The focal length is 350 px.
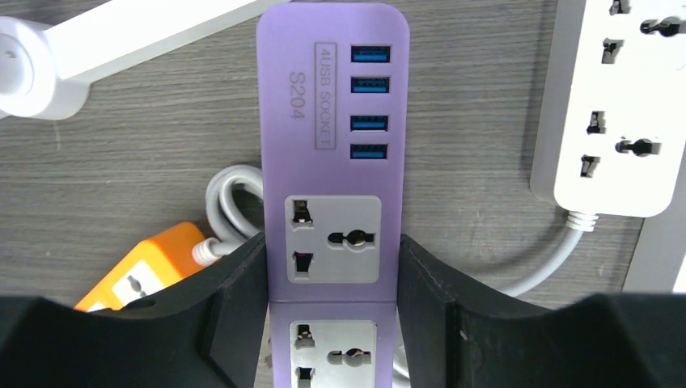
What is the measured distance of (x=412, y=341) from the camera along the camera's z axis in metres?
0.11

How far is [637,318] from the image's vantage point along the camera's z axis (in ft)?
0.11

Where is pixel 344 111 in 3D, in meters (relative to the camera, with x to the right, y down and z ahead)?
(0.002, -0.027, 0.109)

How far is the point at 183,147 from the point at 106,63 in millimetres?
63

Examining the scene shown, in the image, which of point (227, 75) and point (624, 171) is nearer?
point (624, 171)

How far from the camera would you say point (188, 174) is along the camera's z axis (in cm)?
22.5

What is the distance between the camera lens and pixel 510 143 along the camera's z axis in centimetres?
19.0

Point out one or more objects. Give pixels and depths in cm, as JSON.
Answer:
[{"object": "white strip", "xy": [615, 105], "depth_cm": 15.4}, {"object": "purple power strip", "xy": [332, 162], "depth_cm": 11.4}, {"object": "orange strip", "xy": [146, 271], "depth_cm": 18.5}]

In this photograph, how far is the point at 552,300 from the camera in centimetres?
20.1

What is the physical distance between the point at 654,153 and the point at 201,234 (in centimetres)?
23.3

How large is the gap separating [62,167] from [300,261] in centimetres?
21.9

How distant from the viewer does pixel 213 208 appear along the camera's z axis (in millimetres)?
199

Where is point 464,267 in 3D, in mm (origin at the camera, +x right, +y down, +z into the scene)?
(74, 41, 206)

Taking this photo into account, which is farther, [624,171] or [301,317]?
[624,171]

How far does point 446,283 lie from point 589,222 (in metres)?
0.13

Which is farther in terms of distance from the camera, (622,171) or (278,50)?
(622,171)

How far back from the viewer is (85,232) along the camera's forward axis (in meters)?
0.25

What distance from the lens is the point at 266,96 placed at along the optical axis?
0.11m
